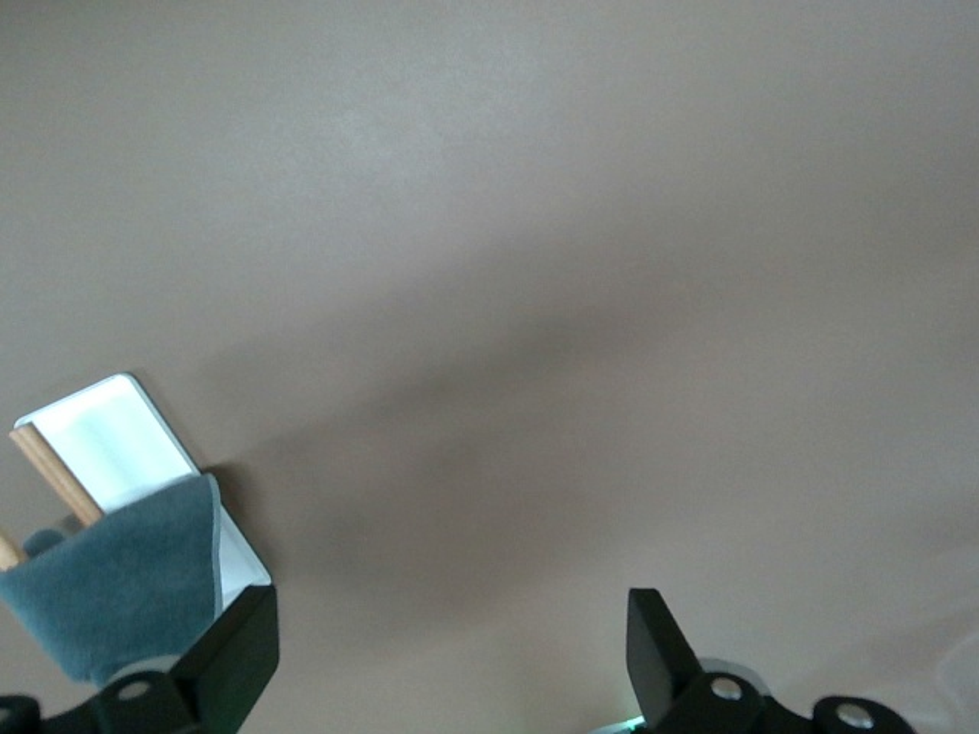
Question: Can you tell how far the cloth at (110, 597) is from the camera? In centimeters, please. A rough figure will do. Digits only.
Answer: 41

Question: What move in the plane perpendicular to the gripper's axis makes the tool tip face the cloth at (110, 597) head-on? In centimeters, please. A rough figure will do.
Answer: left 26, down 12

